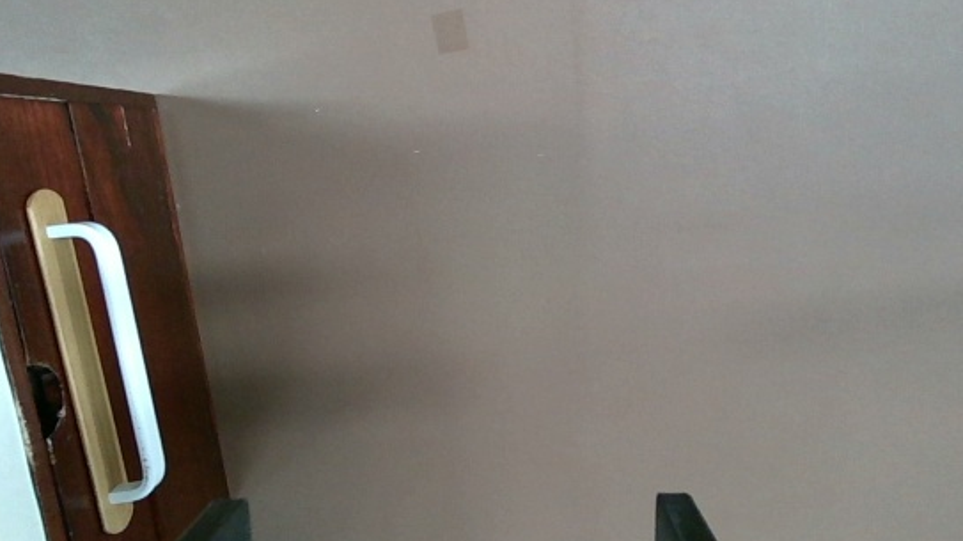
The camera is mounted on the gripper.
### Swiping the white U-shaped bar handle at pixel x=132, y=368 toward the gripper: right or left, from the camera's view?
Right

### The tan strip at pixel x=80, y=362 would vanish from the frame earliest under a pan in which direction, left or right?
Right

